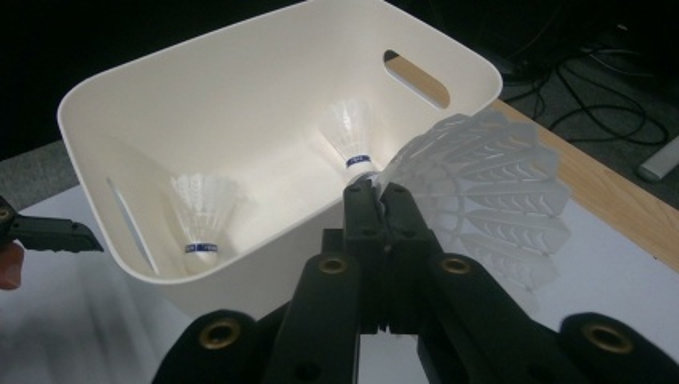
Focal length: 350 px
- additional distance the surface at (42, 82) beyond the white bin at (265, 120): 66.1 cm
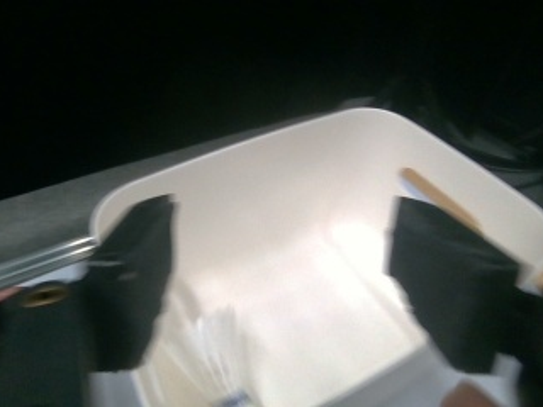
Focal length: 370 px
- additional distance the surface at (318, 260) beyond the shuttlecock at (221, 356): 7.2 cm
